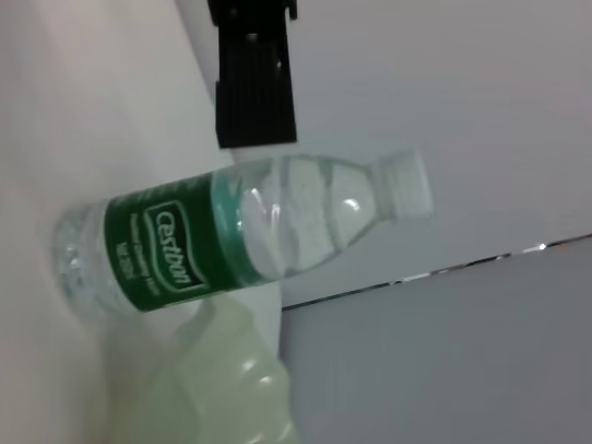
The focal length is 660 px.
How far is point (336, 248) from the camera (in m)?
0.32
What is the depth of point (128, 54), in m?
0.49
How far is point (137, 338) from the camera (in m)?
0.38
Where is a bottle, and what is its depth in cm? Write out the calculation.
Position in the image: (251, 223)
Edges: (56, 272), (427, 180)
Size in pixels = sqrt((427 - 56)^2 + (272 - 180)^2) = 382 px
Physical size ≈ 17.5 cm
Distance from the camera = focal length * physical size / size in pixels = 660 * 17.5 / 382 = 30.2 cm
